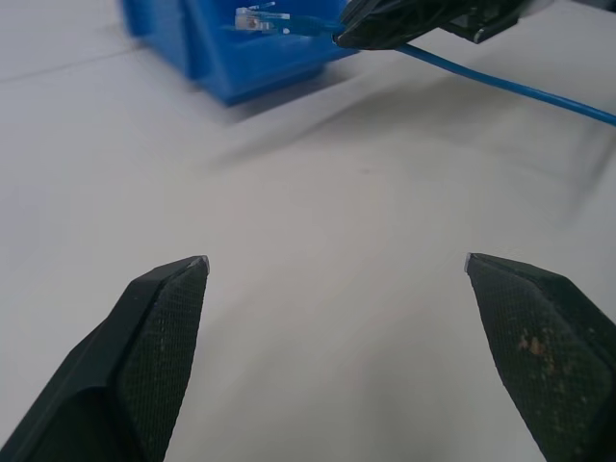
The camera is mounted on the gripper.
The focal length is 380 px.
Question: The surface at (160, 298) — depth in cm? Number only.
Answer: 7

Question: I need the actual distance from the surface at (609, 171) to the surface at (160, 298), not the on-screen one. (Unit: cm) Number only.
Answer: 30

Question: Is the surface at (192, 292) at less than 20 centimetres from the camera?
Answer: Yes

Question: So how far is the surface at (192, 292) from the surface at (278, 82) in cm? Number only.
Answer: 22

Question: Depth reading at the surface at (529, 305) in cm? Number only.
Answer: 8

Question: Give me the range from the camera to the surface at (278, 82). (Unit: cm) Number only.
Answer: 27

Question: So how much further back is the surface at (343, 38) than the surface at (517, 317), then in cm? Number only.
Answer: 12

Question: Give me the depth of the surface at (609, 171). (Unit: cm) Number only.
Answer: 25

